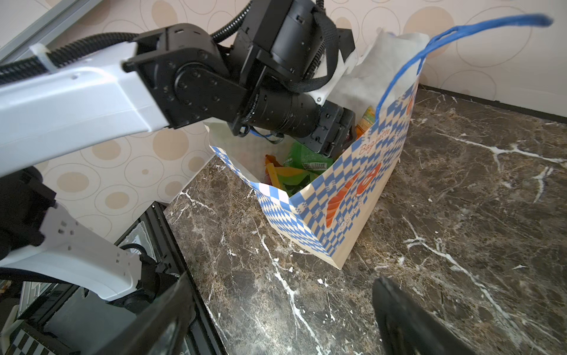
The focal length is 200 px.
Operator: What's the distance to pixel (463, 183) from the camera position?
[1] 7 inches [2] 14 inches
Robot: [2] 14 inches
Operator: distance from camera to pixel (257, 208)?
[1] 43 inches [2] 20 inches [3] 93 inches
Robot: [2] 20 inches
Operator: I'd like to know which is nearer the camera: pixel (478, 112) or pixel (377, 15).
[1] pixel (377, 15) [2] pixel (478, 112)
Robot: [2] pixel (478, 112)
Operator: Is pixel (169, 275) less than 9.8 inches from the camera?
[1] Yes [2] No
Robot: [2] No
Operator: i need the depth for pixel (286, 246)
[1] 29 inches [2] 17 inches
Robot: [2] 17 inches
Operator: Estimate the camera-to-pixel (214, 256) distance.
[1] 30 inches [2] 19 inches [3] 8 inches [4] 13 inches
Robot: [2] 19 inches
